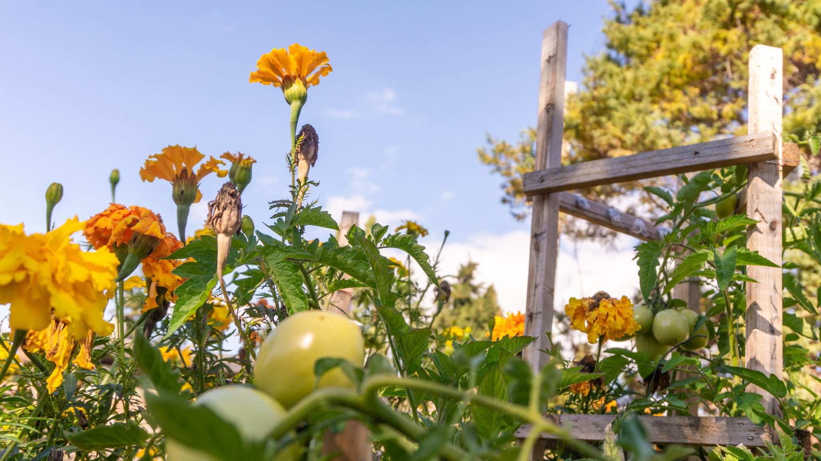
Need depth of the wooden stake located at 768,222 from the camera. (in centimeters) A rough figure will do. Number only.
111

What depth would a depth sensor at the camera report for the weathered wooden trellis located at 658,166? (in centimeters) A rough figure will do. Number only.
118

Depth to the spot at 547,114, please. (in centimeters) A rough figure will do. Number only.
132

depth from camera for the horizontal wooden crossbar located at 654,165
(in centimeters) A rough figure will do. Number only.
119

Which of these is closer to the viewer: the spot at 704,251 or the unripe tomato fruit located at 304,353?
unripe tomato fruit located at 304,353

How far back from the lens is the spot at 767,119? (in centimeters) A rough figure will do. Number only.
114

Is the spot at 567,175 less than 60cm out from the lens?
No

